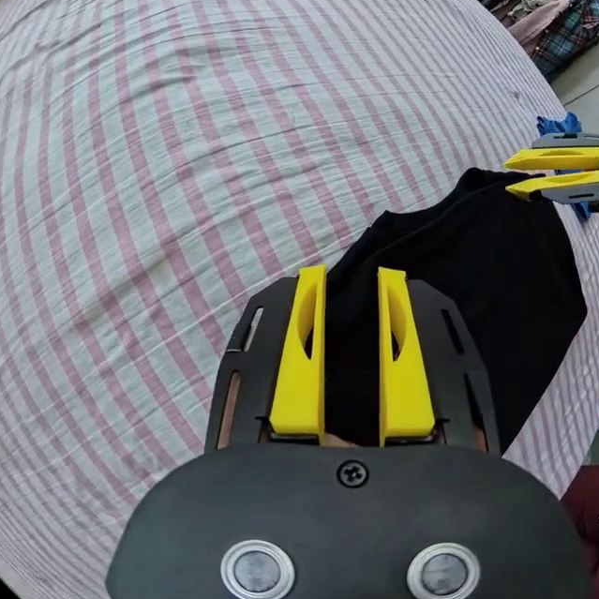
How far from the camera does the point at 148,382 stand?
0.640ft

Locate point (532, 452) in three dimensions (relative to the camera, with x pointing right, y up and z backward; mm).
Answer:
(343, -256, -265)

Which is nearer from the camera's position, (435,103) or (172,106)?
(172,106)

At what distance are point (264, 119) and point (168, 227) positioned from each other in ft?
0.427

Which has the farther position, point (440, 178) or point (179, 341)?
point (440, 178)

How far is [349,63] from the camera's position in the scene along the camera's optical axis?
0.750 feet

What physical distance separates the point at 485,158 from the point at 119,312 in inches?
18.12

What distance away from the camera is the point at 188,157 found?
197 millimetres

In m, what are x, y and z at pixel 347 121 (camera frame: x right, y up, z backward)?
(0.043, 0.180, -0.225)

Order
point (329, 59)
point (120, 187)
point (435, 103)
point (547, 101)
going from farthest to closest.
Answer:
point (547, 101) → point (435, 103) → point (329, 59) → point (120, 187)

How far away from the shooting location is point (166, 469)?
193 millimetres

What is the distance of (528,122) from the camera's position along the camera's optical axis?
0.314m

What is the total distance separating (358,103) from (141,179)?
0.230 m

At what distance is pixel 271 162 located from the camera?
21.0 cm

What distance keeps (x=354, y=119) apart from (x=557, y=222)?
368mm

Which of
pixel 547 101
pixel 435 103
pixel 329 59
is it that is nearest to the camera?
pixel 329 59

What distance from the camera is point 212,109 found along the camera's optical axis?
0.199 meters

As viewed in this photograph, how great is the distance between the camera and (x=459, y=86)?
27.1cm

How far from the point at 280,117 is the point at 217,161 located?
0.075m

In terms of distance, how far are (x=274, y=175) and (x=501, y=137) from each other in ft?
1.252

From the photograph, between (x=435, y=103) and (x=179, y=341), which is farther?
(x=435, y=103)

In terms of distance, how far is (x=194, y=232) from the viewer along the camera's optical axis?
200 mm

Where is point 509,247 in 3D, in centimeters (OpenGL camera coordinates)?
(26.2, 6.1, -25.8)
